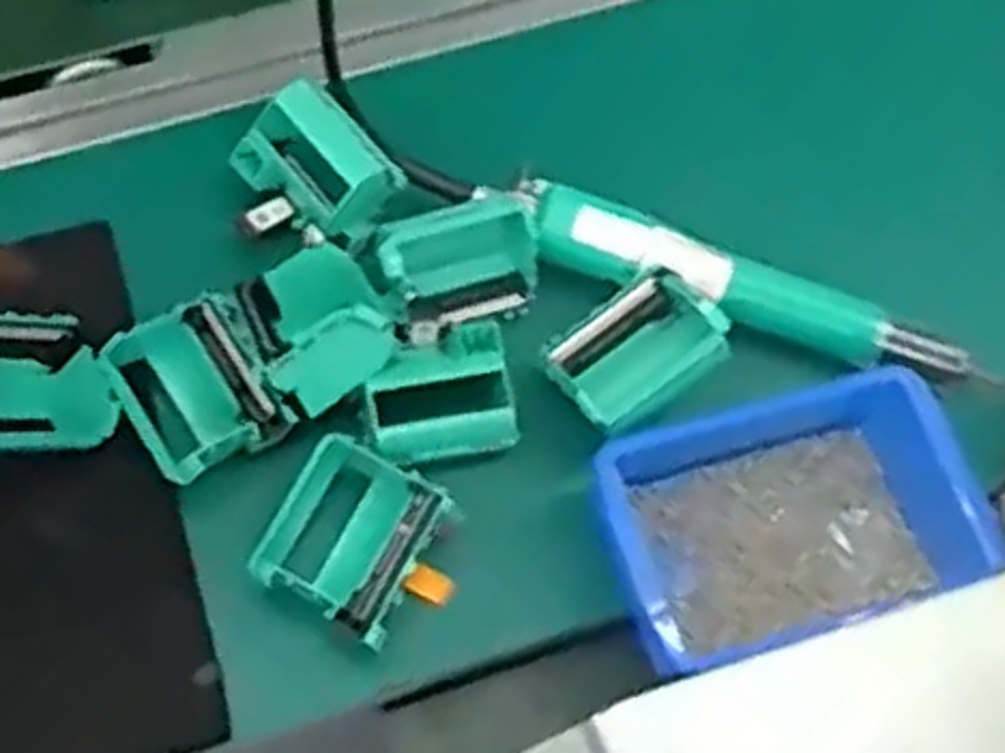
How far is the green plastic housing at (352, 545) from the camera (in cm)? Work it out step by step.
Edge pixels: (284, 496), (451, 595)
Real span: about 8.1 cm
Span in the image = sqrt((451 - 284)^2 + (595 - 496)^2) = 194 px
Focal length: about 1380 px
Distance from the camera = focal length * real span / span in the image = 1380 * 8.1 / 194 = 57.6 cm
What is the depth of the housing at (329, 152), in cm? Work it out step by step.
Edge pixels: (258, 114), (377, 216)
Real span: about 7.2 cm
Span in the image = sqrt((377 - 258)^2 + (216 - 114)^2) = 157 px
Distance from the camera = focal length * real span / span in the image = 1380 * 7.2 / 157 = 63.3 cm
